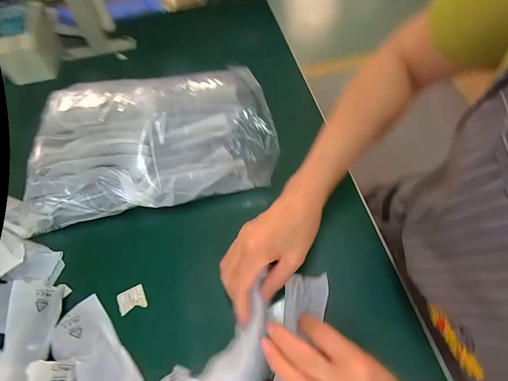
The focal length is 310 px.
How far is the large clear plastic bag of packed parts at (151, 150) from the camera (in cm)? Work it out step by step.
Opposite edges: (27, 166), (272, 117)
Real size: about 33.1 cm
Apparent size = sqrt((272 - 27)^2 + (166 - 117)^2) = 250 px
Depth = focal length * real size / apparent size = 310 * 33.1 / 250 = 41.0 cm
